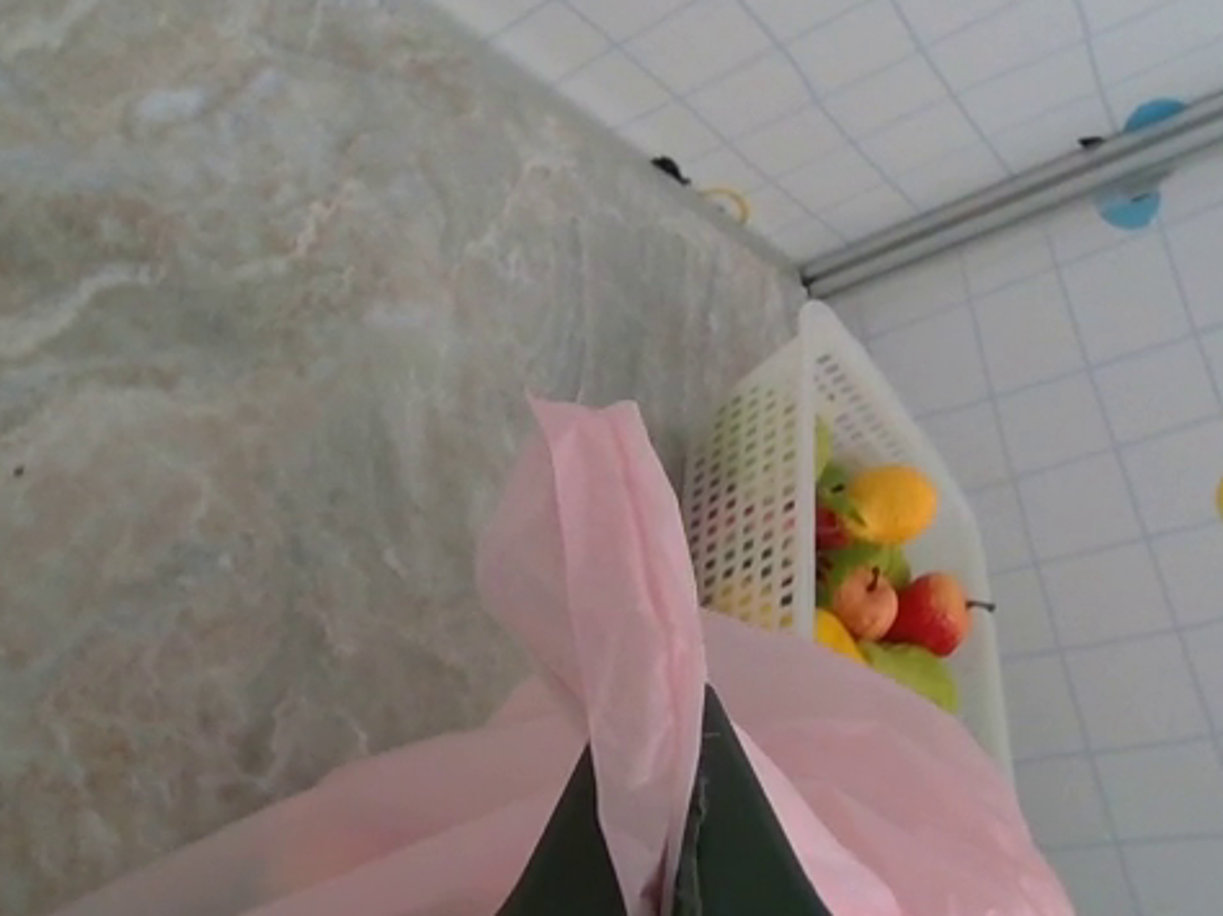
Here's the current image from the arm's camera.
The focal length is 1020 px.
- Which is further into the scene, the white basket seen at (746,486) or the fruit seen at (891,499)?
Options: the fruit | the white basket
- the fruit
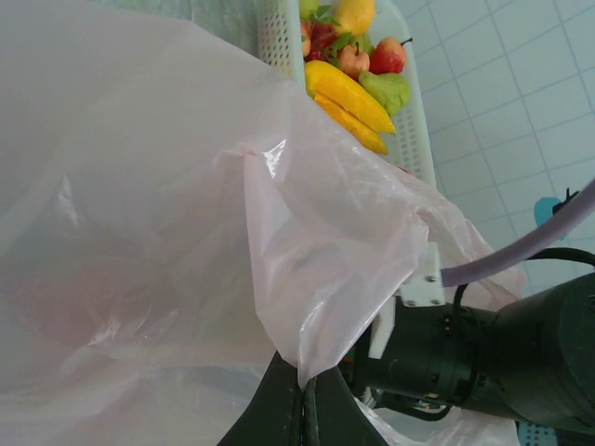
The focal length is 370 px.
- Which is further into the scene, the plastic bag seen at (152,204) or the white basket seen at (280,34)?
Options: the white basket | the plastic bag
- the white basket
